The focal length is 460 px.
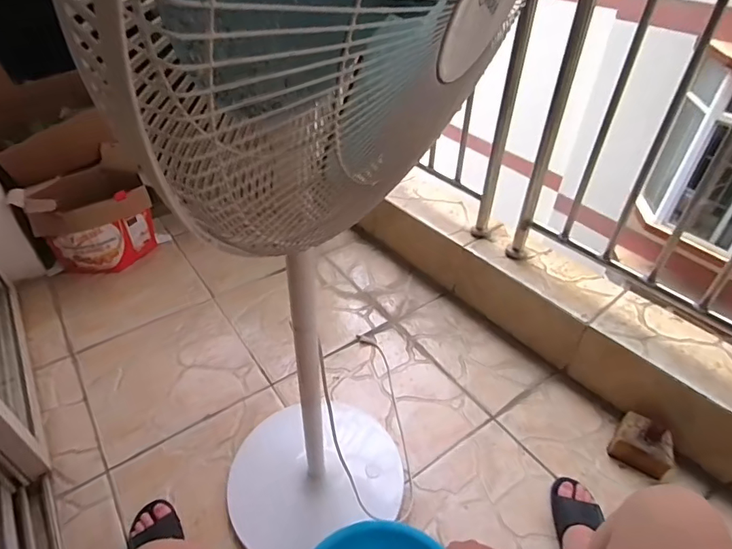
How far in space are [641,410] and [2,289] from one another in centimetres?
209.1

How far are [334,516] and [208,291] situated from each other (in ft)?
3.07

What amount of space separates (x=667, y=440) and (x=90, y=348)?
5.518 feet

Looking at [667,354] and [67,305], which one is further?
[67,305]

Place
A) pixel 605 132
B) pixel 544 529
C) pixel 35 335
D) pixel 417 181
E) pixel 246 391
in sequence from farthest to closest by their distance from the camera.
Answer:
pixel 417 181 → pixel 35 335 → pixel 246 391 → pixel 605 132 → pixel 544 529

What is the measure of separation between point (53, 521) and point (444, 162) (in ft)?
4.98

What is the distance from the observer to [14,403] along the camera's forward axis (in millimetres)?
1251

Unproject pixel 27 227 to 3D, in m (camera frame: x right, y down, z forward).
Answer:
(-1.213, -0.167, 1.632)

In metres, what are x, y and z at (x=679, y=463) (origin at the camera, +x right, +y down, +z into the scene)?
(0.814, 0.490, 1.181)

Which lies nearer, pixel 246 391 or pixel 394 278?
pixel 246 391

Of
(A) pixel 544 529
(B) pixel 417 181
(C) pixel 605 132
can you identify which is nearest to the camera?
(A) pixel 544 529

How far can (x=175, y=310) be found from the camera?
1584mm

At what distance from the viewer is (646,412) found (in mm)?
1251

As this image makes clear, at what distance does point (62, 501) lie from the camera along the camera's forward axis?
108.1 centimetres

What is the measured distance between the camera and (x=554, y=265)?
4.817 ft

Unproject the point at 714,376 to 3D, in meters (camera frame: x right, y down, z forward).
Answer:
(0.866, 0.252, 1.129)

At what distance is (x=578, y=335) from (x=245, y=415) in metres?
0.97

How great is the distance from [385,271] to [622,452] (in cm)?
95.6

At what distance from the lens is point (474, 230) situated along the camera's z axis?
1559mm

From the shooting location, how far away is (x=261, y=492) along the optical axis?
106.1cm

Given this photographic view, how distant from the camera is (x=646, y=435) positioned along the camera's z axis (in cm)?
113.4

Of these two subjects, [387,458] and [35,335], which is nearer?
[387,458]

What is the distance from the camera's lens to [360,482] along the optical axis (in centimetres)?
105.1
